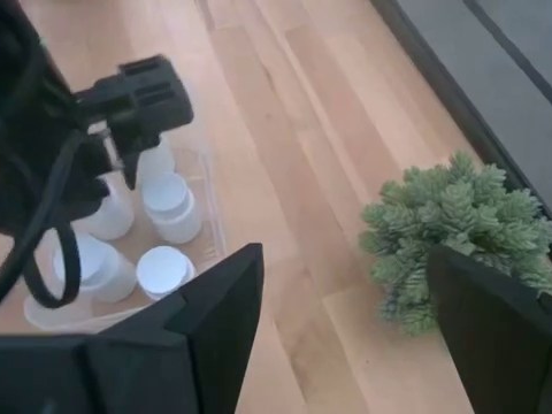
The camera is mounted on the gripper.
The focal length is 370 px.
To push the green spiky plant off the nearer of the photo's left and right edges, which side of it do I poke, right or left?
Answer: left
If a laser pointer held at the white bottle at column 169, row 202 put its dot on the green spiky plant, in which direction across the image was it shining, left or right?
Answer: right
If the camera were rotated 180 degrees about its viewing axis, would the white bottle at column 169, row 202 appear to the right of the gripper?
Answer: yes
